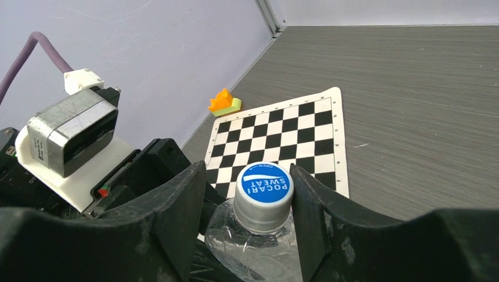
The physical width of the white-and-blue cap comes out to 1.1 inches.
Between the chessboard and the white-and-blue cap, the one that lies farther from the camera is the chessboard.
